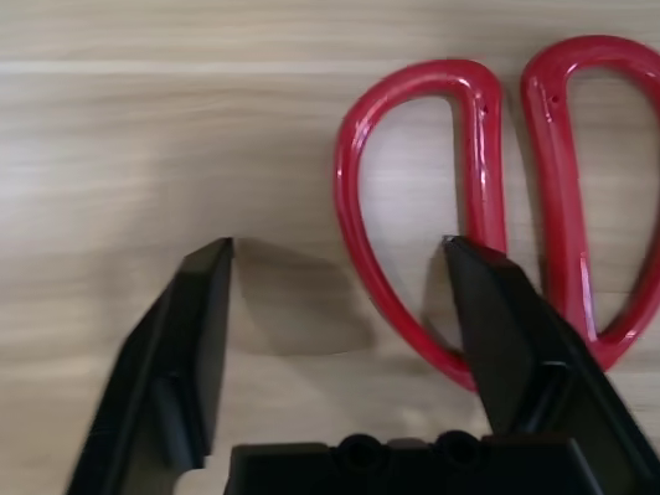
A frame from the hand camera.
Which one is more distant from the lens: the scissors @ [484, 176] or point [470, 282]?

scissors @ [484, 176]

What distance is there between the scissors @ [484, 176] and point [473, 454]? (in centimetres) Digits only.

8.7

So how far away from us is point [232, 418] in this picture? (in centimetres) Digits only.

15.2

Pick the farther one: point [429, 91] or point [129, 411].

point [429, 91]

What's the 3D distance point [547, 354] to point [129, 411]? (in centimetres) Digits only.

6.8

